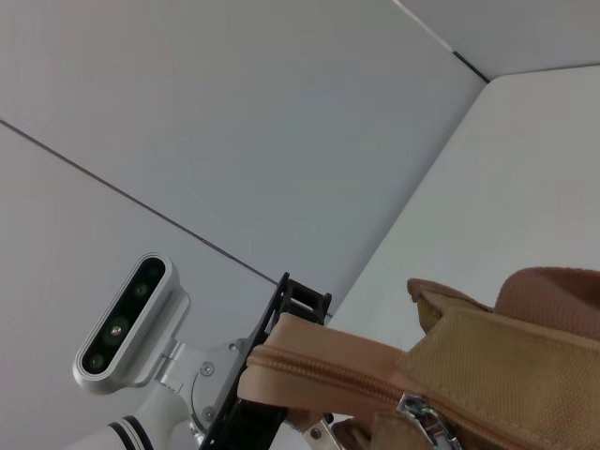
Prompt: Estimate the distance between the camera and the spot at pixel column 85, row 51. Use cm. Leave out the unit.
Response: 65.6

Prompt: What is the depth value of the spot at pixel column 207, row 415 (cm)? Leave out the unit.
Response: 35.9

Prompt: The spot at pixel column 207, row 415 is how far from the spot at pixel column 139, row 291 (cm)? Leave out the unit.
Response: 9.1

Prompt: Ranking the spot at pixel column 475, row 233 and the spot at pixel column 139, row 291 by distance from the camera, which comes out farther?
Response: spot at pixel column 475, row 233

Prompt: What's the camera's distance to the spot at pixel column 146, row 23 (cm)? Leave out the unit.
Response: 66.8

